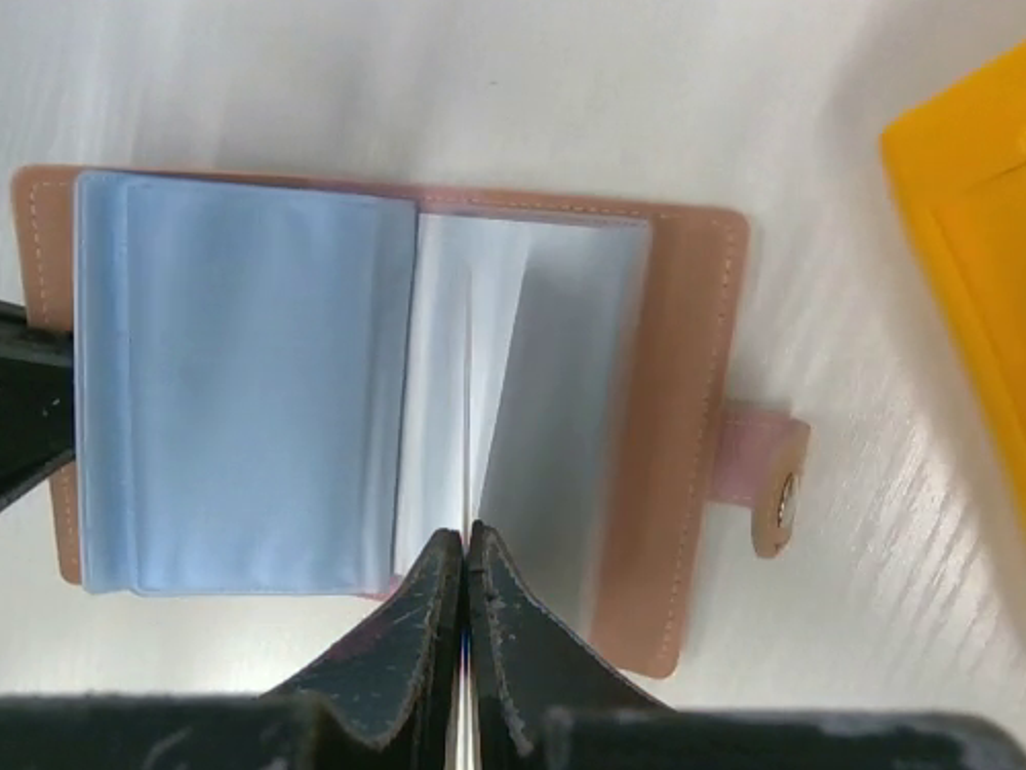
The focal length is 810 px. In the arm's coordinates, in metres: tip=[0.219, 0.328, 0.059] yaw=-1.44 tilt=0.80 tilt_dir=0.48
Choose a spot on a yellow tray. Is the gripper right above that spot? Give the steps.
Yellow tray: at (1018, 167)
Where the gripper would land: (520, 506)
Offset right in the image ≈ 0.084 m
Offset up in the image ≈ 0.065 m
Image right, in the arm's axes = (cos(yaw), sin(yaw)) = (cos(-1.44), sin(-1.44)) = (0.130, -0.991)
Image up, in the arm's axes = (-sin(yaw), cos(yaw)) = (0.991, 0.130)
Move = offset right × image right + offset up × image up = 0.084 × (0.130, -0.991) + 0.065 × (0.991, 0.130) = (0.075, -0.075) m
New position = tip + move = (0.219, 0.328) + (0.075, -0.075) = (0.294, 0.253) m
Distance to move = √(0.075² + (-0.075)²) = 0.106 m
Lined up (within 0.02 m)? 0.106 ≥ 0.02, so no
